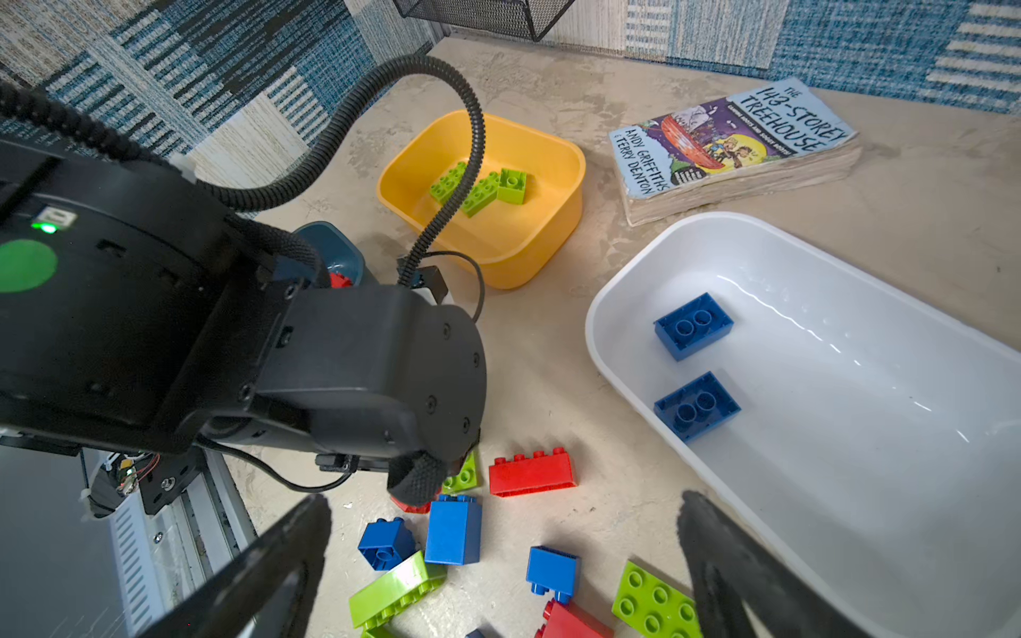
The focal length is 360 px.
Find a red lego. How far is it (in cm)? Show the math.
Location: (544, 472)
Endpoints: (489, 479), (572, 466)
Size in the image = √((572 - 489)² + (479 - 466)²) = 84 px
True size ≈ 6.6 cm
Distance from the camera = focal length × true size / size in the image = 360 × 6.6 / 84 = 28.3 cm
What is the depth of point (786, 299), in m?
0.29
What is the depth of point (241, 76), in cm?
60.0
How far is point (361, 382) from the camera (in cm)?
11.6
